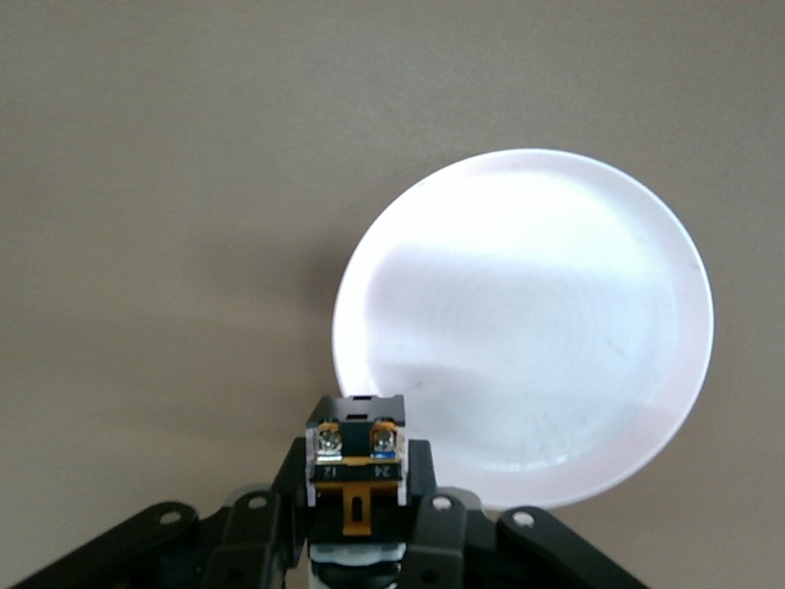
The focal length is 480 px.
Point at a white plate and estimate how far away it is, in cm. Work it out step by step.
Position in the image: (528, 295)
Edges: (397, 199), (662, 447)
Size in the image = sqrt((662 - 397)**2 + (447 - 199)**2) = 363 px
Physical size ~ 18.9 cm
Depth = focal length * physical size / size in the image = 480 * 18.9 / 363 = 25.0 cm
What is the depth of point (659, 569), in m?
0.281
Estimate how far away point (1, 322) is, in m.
0.277
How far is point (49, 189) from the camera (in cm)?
25.9
